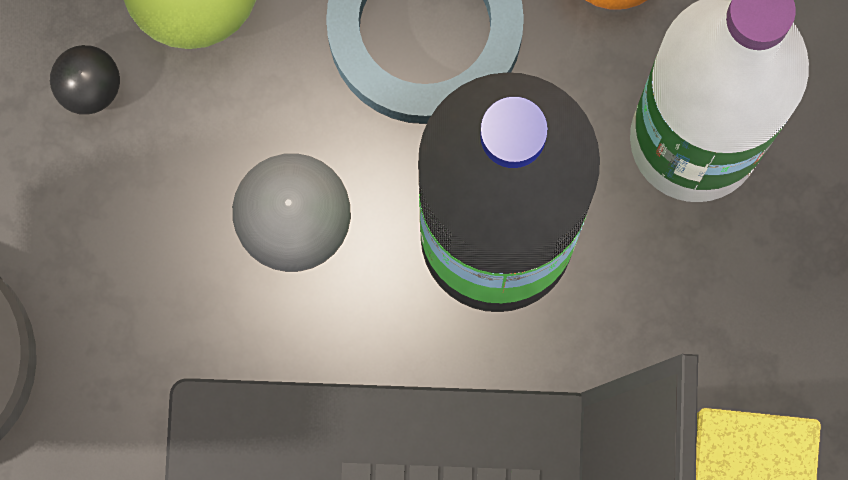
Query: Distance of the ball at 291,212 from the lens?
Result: 1.39 m from the camera.
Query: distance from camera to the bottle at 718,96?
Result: Looks like 1.24 m.
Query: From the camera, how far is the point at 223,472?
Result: Close to 1.42 m.
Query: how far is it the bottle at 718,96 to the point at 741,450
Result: approx 0.24 m
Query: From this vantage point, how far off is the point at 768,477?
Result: Somewhere near 1.39 m.
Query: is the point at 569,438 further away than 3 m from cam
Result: nope
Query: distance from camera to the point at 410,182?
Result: About 1.46 m.
